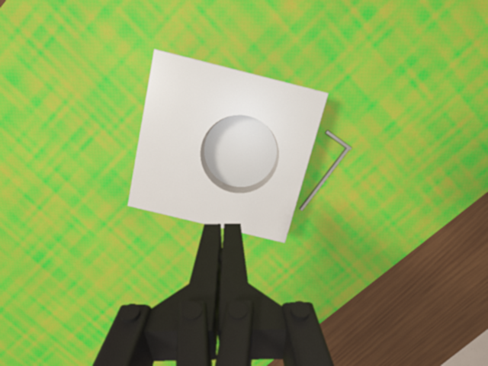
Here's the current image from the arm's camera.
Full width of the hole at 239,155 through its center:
2 in
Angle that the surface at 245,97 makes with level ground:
0°
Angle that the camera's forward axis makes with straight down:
13°
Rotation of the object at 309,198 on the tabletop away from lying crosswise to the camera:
55°
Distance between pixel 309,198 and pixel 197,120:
4 in
